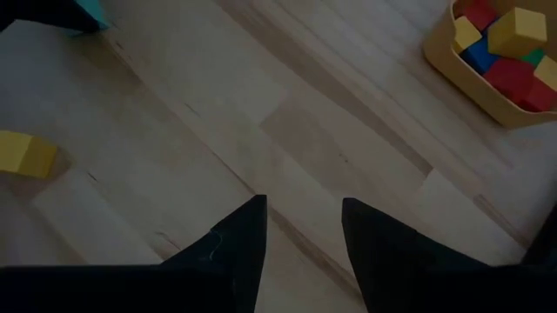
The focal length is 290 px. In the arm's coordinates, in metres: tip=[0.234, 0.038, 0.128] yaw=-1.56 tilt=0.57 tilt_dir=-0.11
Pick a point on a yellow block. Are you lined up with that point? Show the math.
Yellow block: pixel (28, 153)
Spot straight below the gripper: (280, 213)
Offset right in the image ~ -0.192 m
Offset up in the image ~ 0.042 m
Image right, in the arm's axes = (cos(yaw), sin(yaw)) = (cos(-1.56), sin(-1.56)) = (0.011, -1.000)
Image up, in the arm's axes = (-sin(yaw), cos(yaw)) = (1.000, 0.011)
Move = offset right * image right + offset up * image up = -0.192 * (0.011, -1.000) + 0.042 * (1.000, 0.011) = (0.040, 0.192) m
New position = tip + move = (0.234, 0.038) + (0.040, 0.192) = (0.274, 0.230) m
Distance to move = sqrt(0.040**2 + 0.192**2) = 0.196 m
Lined up (within 0.02 m)? 0.196 >= 0.02, so no
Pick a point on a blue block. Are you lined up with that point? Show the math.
Blue block: pixel (476, 56)
Spot straight below the gripper: (280, 213)
Offset right in the image ~ 0.189 m
Offset up in the image ~ 0.150 m
Image right, in the arm's axes = (cos(yaw), sin(yaw)) = (cos(-1.56), sin(-1.56)) = (0.011, -1.000)
Image up, in the arm's axes = (-sin(yaw), cos(yaw)) = (1.000, 0.011)
Move = offset right * image right + offset up * image up = 0.189 * (0.011, -1.000) + 0.150 * (1.000, 0.011) = (0.152, -0.187) m
New position = tip + move = (0.234, 0.038) + (0.152, -0.187) = (0.386, -0.149) m
Distance to move = sqrt(0.152**2 + (-0.187)**2) = 0.241 m
Lined up (within 0.02 m)? 0.241 >= 0.02, so no
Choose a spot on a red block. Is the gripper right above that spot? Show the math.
Red block: pixel (484, 16)
Spot straight below the gripper: (280, 213)
Offset right in the image ~ 0.206 m
Offset up in the image ~ 0.198 m
Image right, in the arm's axes = (cos(yaw), sin(yaw)) = (cos(-1.56), sin(-1.56)) = (0.011, -1.000)
Image up, in the arm's axes = (-sin(yaw), cos(yaw)) = (1.000, 0.011)
Move = offset right * image right + offset up * image up = 0.206 * (0.011, -1.000) + 0.198 * (1.000, 0.011) = (0.200, -0.204) m
New position = tip + move = (0.234, 0.038) + (0.200, -0.204) = (0.434, -0.166) m
Distance to move = sqrt(0.200**2 + (-0.204)**2) = 0.286 m
Lined up (within 0.02 m)? 0.286 >= 0.02, so no
